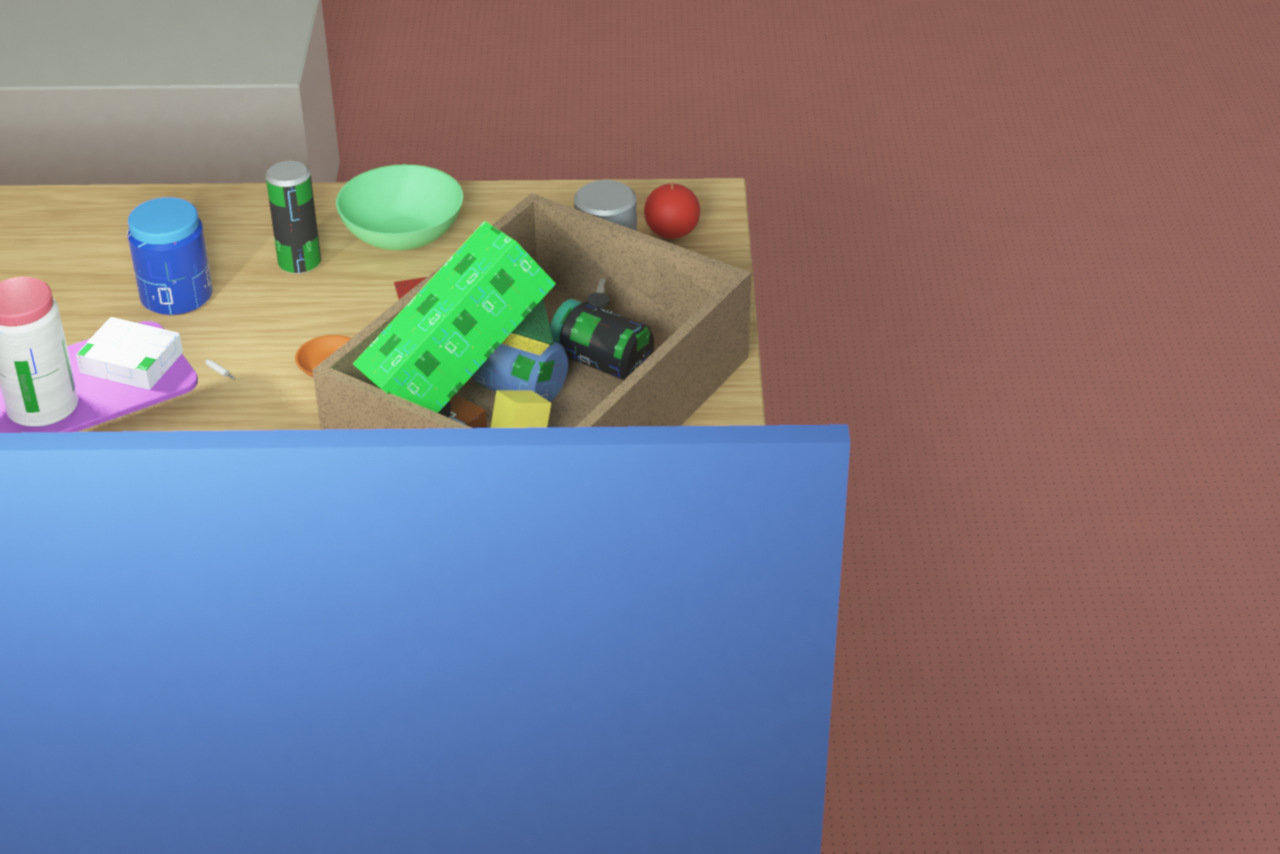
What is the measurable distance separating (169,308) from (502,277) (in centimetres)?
49.8

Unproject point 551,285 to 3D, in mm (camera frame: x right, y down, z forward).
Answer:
(-94, -151, 2272)

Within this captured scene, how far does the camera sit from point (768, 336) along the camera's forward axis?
368.3 centimetres

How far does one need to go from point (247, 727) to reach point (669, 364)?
0.735 metres

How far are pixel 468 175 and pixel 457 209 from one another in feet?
4.899

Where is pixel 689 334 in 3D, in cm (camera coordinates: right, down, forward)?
(5.3, -10.0, 229.9)

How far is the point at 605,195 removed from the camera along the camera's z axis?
252.1 cm

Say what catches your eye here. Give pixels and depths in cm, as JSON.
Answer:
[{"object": "block", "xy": [520, 410], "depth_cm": 227.1}, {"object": "jar", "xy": [601, 338], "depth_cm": 238.7}]

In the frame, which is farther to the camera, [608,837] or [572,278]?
[572,278]

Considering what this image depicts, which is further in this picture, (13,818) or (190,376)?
(190,376)

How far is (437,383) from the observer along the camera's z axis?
2.244 m

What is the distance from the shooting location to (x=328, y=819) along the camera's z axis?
5.854 ft

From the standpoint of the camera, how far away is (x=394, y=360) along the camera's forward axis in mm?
2223

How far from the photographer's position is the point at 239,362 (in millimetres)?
2460

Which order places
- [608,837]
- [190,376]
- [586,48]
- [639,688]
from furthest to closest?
[586,48], [190,376], [608,837], [639,688]

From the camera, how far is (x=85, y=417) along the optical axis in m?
2.178

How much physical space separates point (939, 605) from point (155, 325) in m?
1.353

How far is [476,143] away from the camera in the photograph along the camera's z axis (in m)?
4.172
